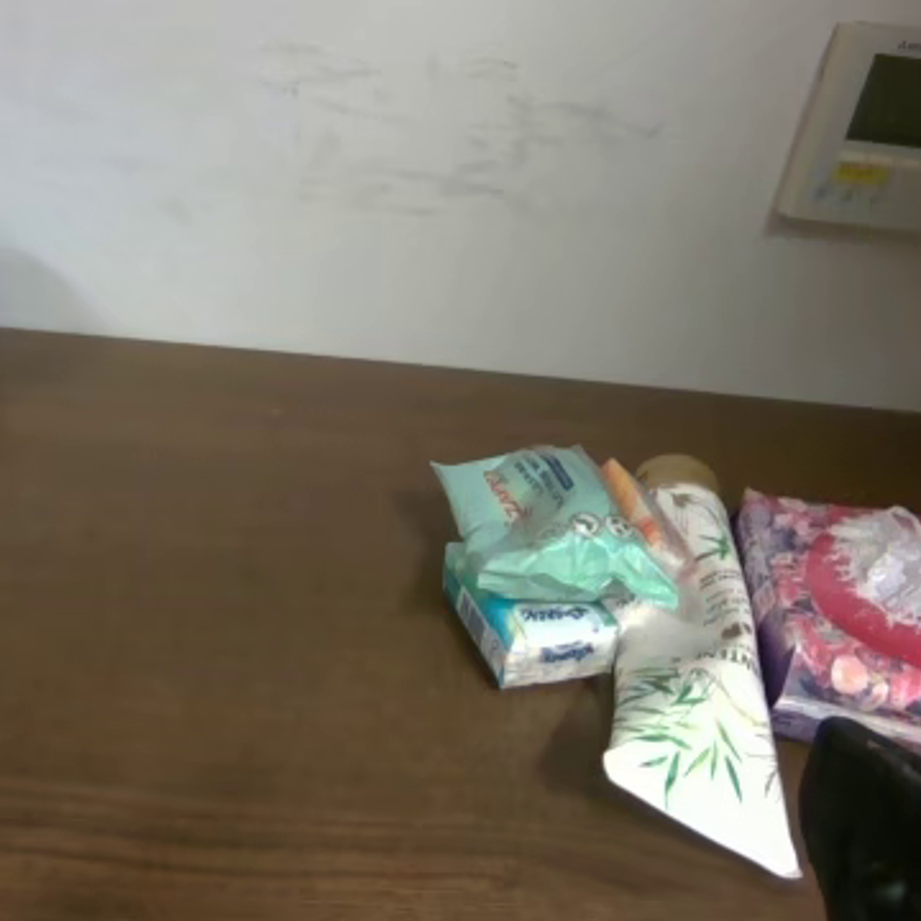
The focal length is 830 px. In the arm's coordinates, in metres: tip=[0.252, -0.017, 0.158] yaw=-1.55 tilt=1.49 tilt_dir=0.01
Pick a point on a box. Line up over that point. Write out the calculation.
Box: at (912, 643)
Going straight down, the gripper lands: below the image
Gap right in the image ≈ 0.220 m
Gap up in the image ≈ 0.175 m
Image right, in the arm's axes = (cos(yaw), sin(yaw)) = (cos(-1.55), sin(-1.55)) = (0.021, -1.000)
Image up, in the arm's axes = (-sin(yaw), cos(yaw)) = (1.000, 0.021)
Move = gap right · image right + gap up · image up = 0.220 · (0.021, -1.000) + 0.175 · (1.000, 0.021) = (0.180, -0.216) m
New position = tip + move = (0.252, -0.017) + (0.180, -0.216) = (0.432, -0.233) m
Distance to move = √(0.180² + (-0.216)²) = 0.281 m
Lined up before the move (within 0.02 m)? 0.281 ≥ 0.02, so no
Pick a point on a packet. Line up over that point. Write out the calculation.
Packet: at (553, 548)
Going straight down, the gripper lands: below the image
Gap right in the image ≈ 0.085 m
Gap up in the image ≈ 0.211 m
Image right, in the arm's axes = (cos(yaw), sin(yaw)) = (cos(-1.55), sin(-1.55)) = (0.021, -1.000)
Image up, in the arm's axes = (-sin(yaw), cos(yaw)) = (1.000, 0.021)
Move = gap right · image right + gap up · image up = 0.085 · (0.021, -1.000) + 0.211 · (1.000, 0.021) = (0.213, -0.081) m
New position = tip + move = (0.252, -0.017) + (0.213, -0.081) = (0.465, -0.098) m
Distance to move = √(0.213² + (-0.081)²) = 0.228 m
Lined up before the move (within 0.02 m)? 0.228 ≥ 0.02, so no
